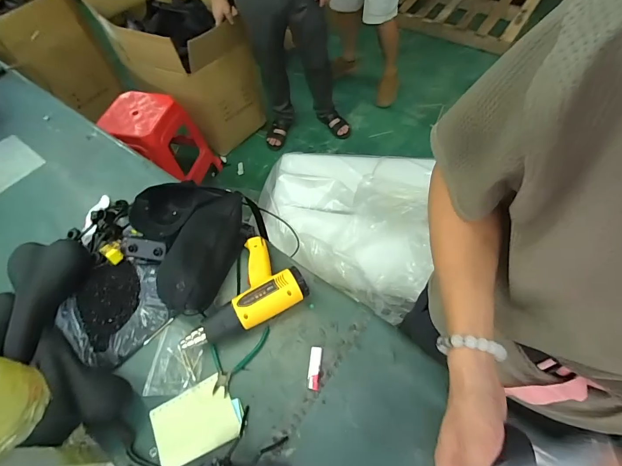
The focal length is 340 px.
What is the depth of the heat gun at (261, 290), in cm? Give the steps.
Edges: (260, 236), (187, 348)
True size ≈ 28.8 cm
Size in the image = √((260 - 187)² + (348 - 236)²) = 134 px
Depth = focal length × true size / size in the image = 340 × 28.8 / 134 = 73.1 cm
